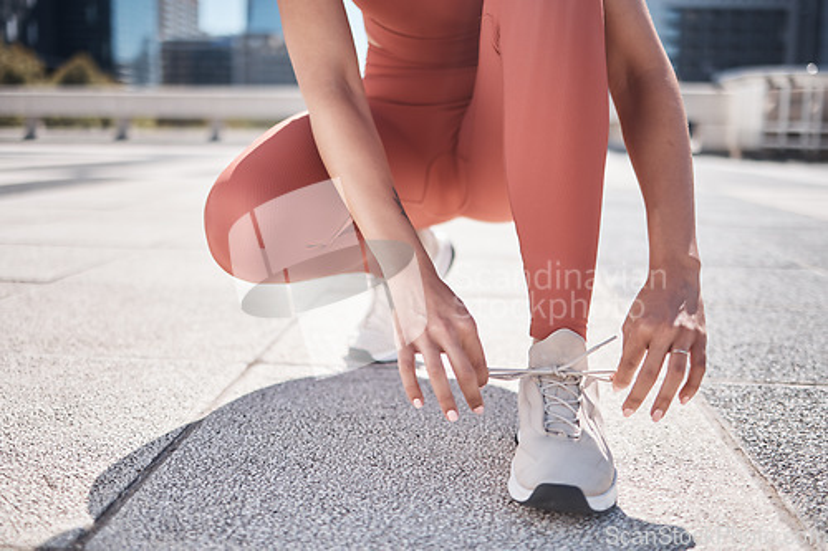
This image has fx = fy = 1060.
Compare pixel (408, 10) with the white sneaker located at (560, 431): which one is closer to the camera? white sneaker located at (560, 431)
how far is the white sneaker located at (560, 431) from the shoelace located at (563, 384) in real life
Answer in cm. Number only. 4.9
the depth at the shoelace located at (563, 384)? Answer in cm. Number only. 108.5
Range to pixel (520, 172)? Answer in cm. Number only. 108.2
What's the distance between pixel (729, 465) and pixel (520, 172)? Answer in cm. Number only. 39.2
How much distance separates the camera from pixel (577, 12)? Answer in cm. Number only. 106.2
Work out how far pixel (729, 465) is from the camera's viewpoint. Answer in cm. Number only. 114.2
